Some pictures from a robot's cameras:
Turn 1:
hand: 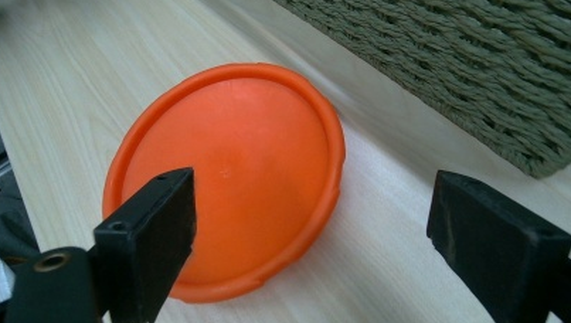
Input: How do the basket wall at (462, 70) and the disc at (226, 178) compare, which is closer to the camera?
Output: basket wall
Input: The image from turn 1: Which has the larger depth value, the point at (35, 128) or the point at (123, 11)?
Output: point at (123, 11)
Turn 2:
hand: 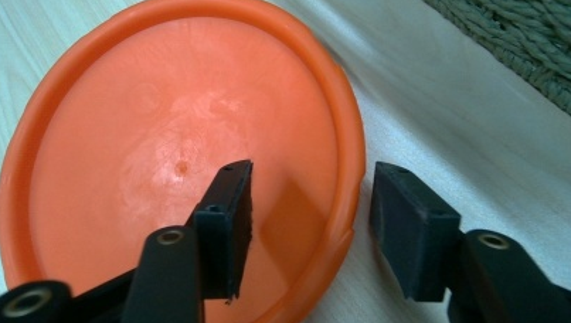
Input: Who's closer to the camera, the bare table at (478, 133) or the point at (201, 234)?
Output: point at (201, 234)
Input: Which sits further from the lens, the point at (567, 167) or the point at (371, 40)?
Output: point at (371, 40)
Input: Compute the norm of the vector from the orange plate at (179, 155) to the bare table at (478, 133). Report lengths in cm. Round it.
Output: 12
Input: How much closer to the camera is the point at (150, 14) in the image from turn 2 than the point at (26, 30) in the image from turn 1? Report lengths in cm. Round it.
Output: 19
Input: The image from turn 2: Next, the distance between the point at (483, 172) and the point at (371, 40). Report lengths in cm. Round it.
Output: 7
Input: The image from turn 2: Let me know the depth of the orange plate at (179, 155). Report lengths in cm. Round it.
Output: 13
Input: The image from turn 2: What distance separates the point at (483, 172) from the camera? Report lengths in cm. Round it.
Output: 11
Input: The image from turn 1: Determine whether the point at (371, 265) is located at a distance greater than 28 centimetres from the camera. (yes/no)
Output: no
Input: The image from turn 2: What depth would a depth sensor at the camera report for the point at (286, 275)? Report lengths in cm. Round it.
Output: 11
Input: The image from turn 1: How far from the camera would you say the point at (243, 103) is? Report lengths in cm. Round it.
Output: 20
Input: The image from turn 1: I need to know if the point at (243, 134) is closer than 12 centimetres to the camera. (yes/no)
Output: no
